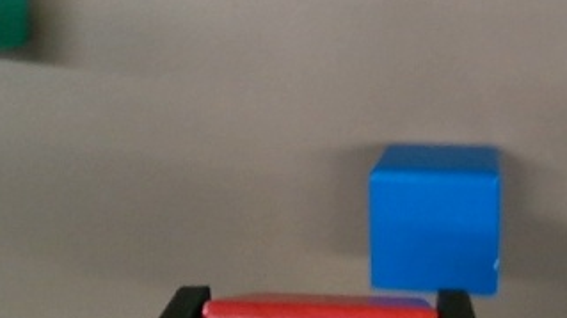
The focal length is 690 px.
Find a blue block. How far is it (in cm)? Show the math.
Position in the image: (432, 194)
Endpoints: (433, 291), (436, 147)
Span in pixels = √((436 − 433)² + (291 − 147)²) = 144 px
True span ≈ 5.9 cm
Depth = focal length × true span ÷ span in pixels = 690 × 5.9 ÷ 144 = 28.3 cm
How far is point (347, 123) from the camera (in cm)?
31.2
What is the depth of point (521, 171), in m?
0.302
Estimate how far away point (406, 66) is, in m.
0.304
